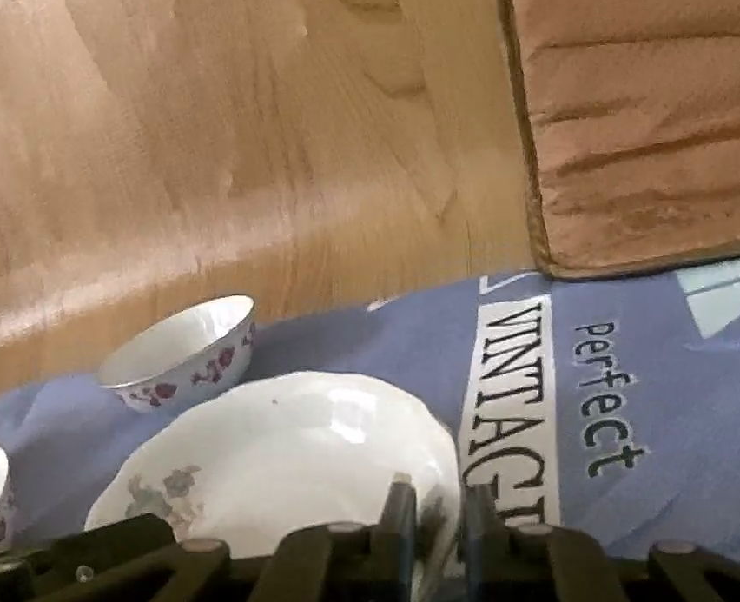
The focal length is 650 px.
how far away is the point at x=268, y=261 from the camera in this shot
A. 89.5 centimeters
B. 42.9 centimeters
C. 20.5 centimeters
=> B
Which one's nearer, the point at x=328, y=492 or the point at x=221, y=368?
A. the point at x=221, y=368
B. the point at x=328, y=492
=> B
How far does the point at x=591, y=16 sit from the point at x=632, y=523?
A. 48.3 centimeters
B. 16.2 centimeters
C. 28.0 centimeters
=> C
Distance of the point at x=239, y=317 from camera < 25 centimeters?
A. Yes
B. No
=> B
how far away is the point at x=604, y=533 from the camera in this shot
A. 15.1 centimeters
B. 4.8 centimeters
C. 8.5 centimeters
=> A
